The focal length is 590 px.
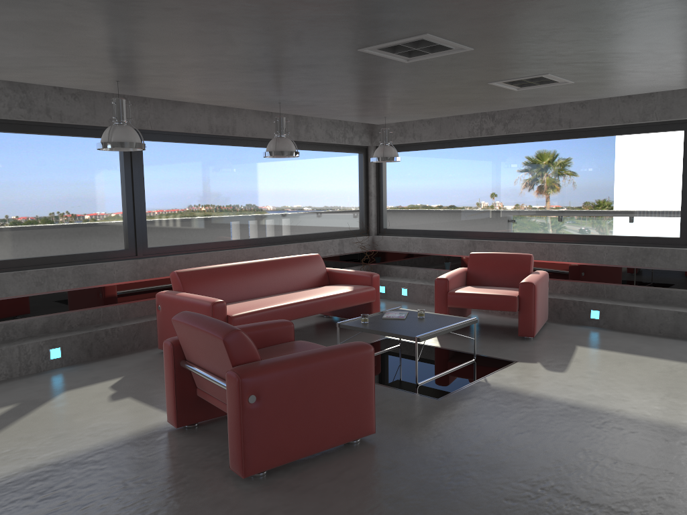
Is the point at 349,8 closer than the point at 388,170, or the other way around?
the point at 349,8

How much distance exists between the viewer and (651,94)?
6998mm

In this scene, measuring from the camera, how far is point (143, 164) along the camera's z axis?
6.95m

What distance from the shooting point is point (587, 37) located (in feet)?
12.5

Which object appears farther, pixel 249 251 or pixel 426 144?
pixel 426 144

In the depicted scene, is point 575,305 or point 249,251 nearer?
point 575,305

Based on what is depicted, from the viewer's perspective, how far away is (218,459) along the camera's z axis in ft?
12.5

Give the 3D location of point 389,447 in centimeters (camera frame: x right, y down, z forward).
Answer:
(30, 126, 393)

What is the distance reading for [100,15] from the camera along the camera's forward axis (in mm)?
3153

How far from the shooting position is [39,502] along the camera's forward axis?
10.8 ft

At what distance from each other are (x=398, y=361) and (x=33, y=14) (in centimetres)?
425

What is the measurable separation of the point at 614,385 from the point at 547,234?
337cm

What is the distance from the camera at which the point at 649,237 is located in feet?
23.9

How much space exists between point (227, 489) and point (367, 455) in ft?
3.01

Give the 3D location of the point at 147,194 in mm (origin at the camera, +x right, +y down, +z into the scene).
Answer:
(-2324, -745, 7071)

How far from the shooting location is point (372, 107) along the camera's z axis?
6723mm

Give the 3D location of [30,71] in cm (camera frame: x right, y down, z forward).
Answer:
(-237, -141, 450)

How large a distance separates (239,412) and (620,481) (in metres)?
2.22

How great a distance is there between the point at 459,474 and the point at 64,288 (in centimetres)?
463

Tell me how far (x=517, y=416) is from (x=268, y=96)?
372 cm

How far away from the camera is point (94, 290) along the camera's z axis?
21.3ft

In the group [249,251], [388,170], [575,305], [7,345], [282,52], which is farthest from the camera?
[388,170]

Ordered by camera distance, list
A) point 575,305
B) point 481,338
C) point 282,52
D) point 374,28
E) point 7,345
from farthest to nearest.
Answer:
point 575,305
point 481,338
point 7,345
point 282,52
point 374,28
